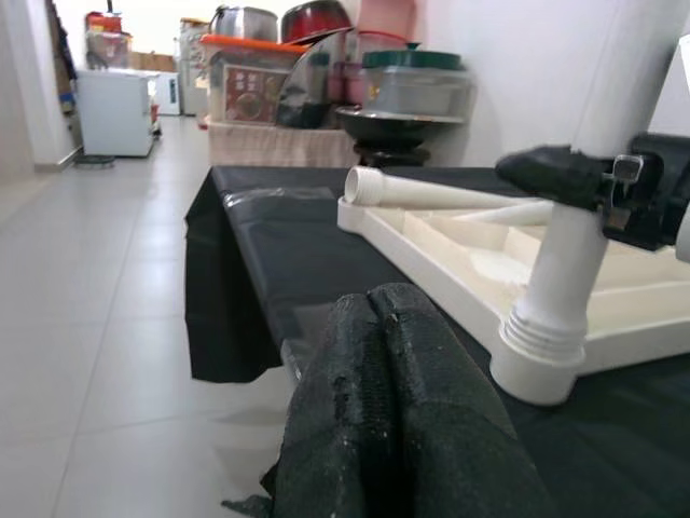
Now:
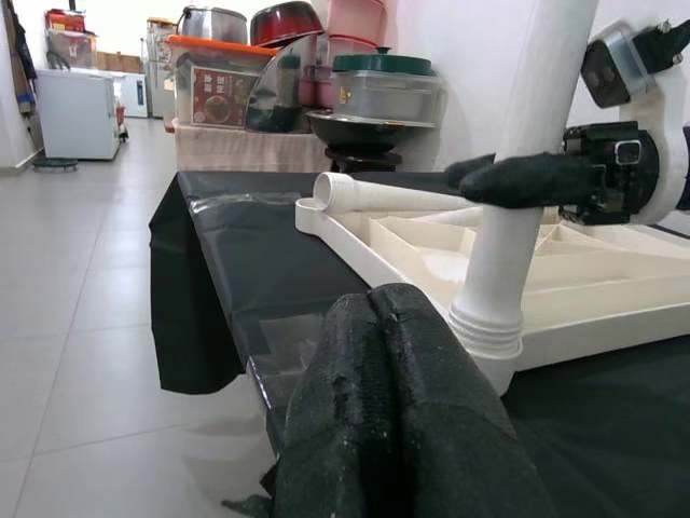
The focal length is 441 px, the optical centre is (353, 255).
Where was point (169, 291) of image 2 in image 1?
[203, 283]
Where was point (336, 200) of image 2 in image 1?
[367, 193]
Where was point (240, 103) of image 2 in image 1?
[271, 100]
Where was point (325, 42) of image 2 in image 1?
[354, 39]
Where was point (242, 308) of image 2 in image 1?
[277, 295]
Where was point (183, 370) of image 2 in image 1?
[215, 360]
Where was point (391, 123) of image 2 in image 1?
[420, 119]
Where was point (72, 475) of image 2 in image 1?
[112, 455]
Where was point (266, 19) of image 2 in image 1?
[297, 17]
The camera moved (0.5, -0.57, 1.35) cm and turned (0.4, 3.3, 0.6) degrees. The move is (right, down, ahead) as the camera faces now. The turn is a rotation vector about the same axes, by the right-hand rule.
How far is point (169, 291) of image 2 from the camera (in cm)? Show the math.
Match in image 1: (203, 283)
Lens distortion: small
Corrected for the turn = (203, 283) rotated by (-0.4, -3.3, -0.6) degrees = (174, 288)
Disparity in x = 174 - 169 = 5 px, too small to triangulate
Estimated depth ≈ 92.1 cm
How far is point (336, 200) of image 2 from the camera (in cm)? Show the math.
Match in image 1: (367, 193)
Lens distortion: small
Corrected for the turn = (367, 193) rotated by (-0.4, -3.3, -0.6) degrees = (341, 196)
Disparity in x = 341 - 336 = 5 px, too small to triangulate
Estimated depth ≈ 54.1 cm
